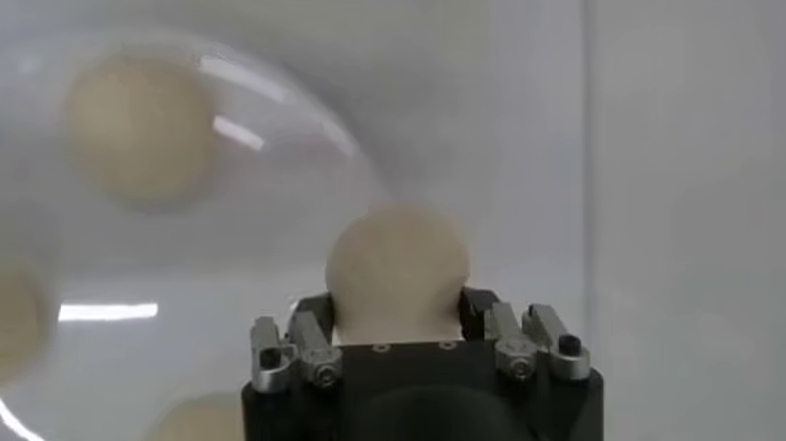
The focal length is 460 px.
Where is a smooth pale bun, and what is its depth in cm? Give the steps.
Location: (139, 104)
Opposite edges: (139, 57), (139, 201)
Size in the image = 201 − 57 = 144 px
Real size ≈ 8.6 cm
Depth = focal length × real size ÷ size in the image = 460 × 8.6 ÷ 144 = 27.5 cm
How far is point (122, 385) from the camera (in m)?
0.27
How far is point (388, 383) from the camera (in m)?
0.14
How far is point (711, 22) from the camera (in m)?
0.46
